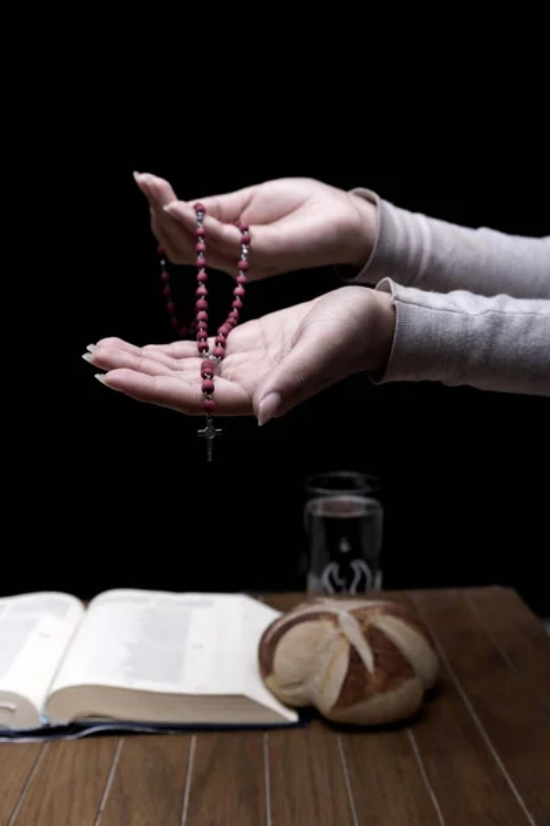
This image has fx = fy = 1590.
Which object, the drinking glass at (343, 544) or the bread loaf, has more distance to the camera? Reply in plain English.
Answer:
That's the drinking glass.
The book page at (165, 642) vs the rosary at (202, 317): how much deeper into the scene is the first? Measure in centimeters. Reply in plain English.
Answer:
Close to 26 centimeters.
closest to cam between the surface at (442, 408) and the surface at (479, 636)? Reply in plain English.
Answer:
Going with the surface at (479, 636).
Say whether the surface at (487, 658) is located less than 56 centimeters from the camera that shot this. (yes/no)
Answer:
no
